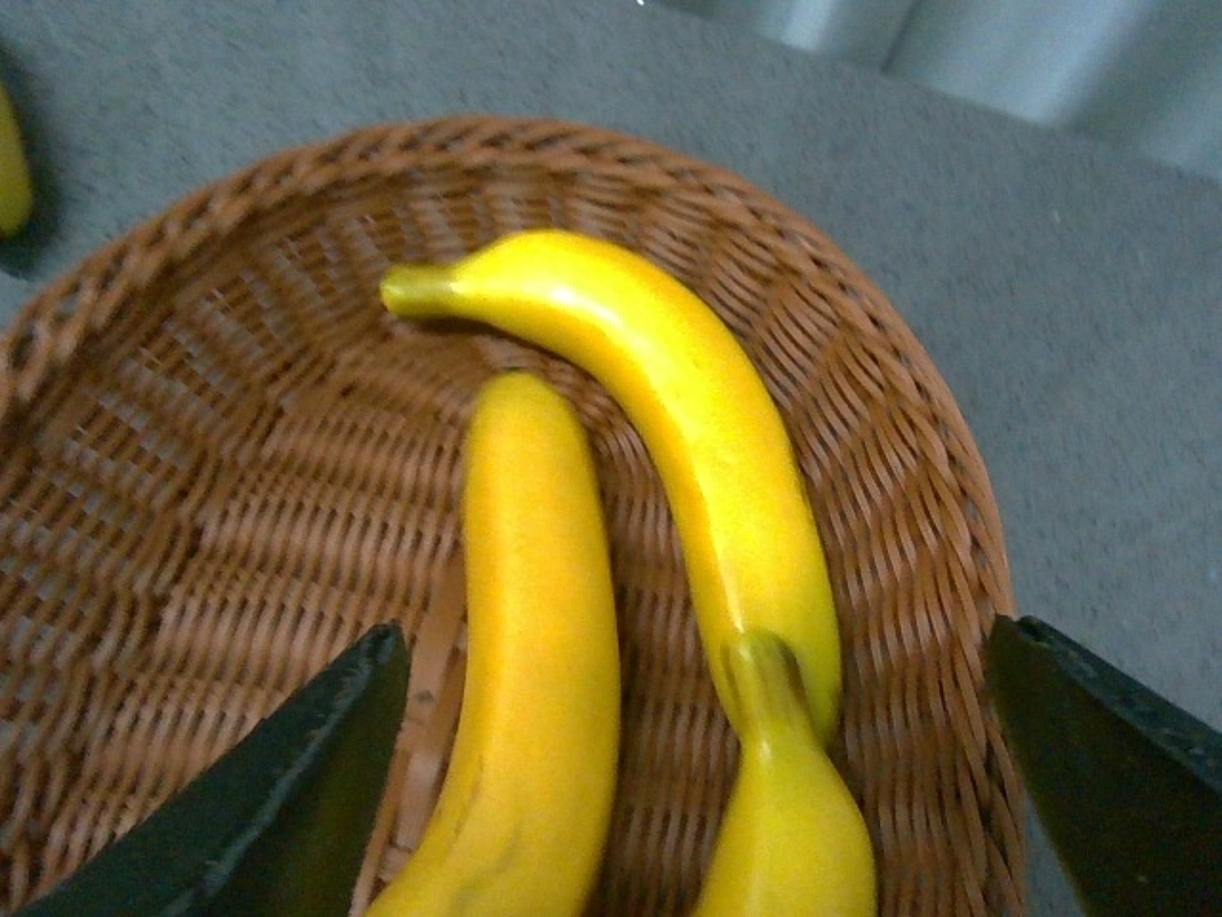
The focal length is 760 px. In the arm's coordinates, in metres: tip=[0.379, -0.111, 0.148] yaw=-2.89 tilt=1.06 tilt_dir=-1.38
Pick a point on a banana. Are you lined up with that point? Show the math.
Banana: at (575, 295)
Spot straight below the gripper: (602, 745)
Offset right in the picture ≈ -0.011 m
Offset up in the picture ≈ 0.136 m
Picture right, in the arm's axes = (cos(yaw), sin(yaw)) = (cos(-2.89), sin(-2.89)) = (-0.969, -0.249)
Picture up, in the arm's axes = (-sin(yaw), cos(yaw)) = (0.249, -0.969)
Move = offset right × picture right + offset up × picture up = -0.011 × (-0.969, -0.249) + 0.136 × (0.249, -0.969) = (0.045, -0.129) m
New position = tip + move = (0.379, -0.111) + (0.045, -0.129) = (0.424, -0.240) m
Distance to move = √(0.045² + (-0.129)²) = 0.137 m
Lined up (within 0.02 m)? 0.137 ≥ 0.02, so no
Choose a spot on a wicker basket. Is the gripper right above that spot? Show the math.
Wicker basket: at (231, 447)
Spot straight below the gripper: (602, 745)
Offset right in the picture ≈ -0.110 m
Offset up in the picture ≈ 0.088 m
Picture right, in the arm's axes = (cos(yaw), sin(yaw)) = (cos(-2.89), sin(-2.89)) = (-0.969, -0.249)
Picture up, in the arm's axes = (-sin(yaw), cos(yaw)) = (0.249, -0.969)
Move = offset right × picture right + offset up × picture up = -0.110 × (-0.969, -0.249) + 0.088 × (0.249, -0.969) = (0.129, -0.058) m
New position = tip + move = (0.379, -0.111) + (0.129, -0.058) = (0.508, -0.169) m
Distance to move = √(0.129² + (-0.058)²) = 0.141 m
Lined up (within 0.02 m)? 0.141 ≥ 0.02, so no
